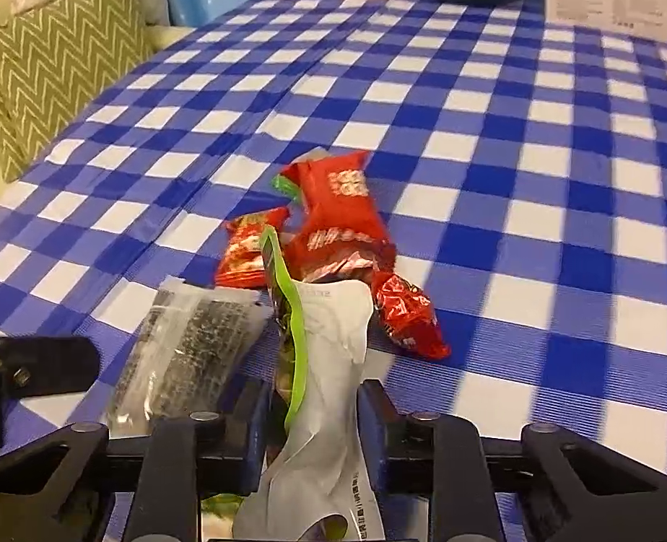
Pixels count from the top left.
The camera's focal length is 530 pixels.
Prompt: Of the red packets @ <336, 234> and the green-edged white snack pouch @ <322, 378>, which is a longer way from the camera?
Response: the red packets

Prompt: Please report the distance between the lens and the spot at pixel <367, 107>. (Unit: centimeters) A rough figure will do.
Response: roughly 35 cm

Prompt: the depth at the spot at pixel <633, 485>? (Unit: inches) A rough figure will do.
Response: roughly 3 in

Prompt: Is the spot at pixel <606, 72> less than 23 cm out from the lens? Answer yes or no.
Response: no

